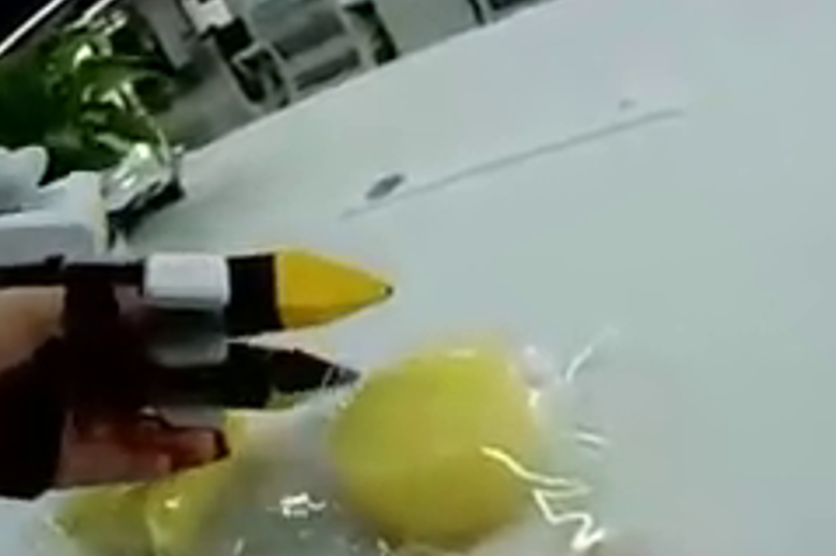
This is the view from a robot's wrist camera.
Getting the plant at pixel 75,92 to the round yellow block at pixel 431,442 means moving it which way on screen, right or left?
1. left
2. right

2. right

Is the round yellow block at pixel 431,442 narrow enough to fit between the fingers when they open to 3 centimeters?
1. Yes
2. No

2. No

Can you tell whether the plant is farther from the camera or closer to it than the round yellow block at pixel 431,442?
1. farther
2. closer

1. farther

With the round yellow block at pixel 431,442 as the fixed target, is the plant moved down or up in the image?
1. up
2. down

2. down

